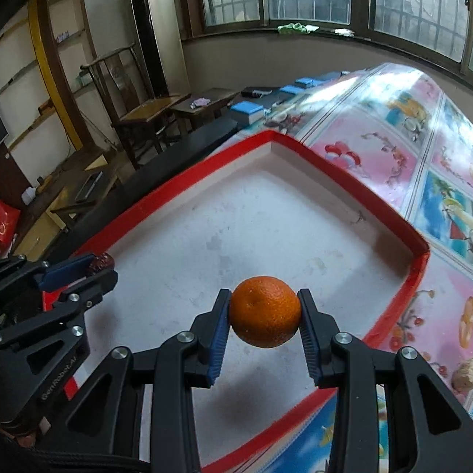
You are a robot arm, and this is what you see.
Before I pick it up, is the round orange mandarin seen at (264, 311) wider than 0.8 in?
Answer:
yes
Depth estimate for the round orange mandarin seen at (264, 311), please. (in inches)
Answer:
3.6 in
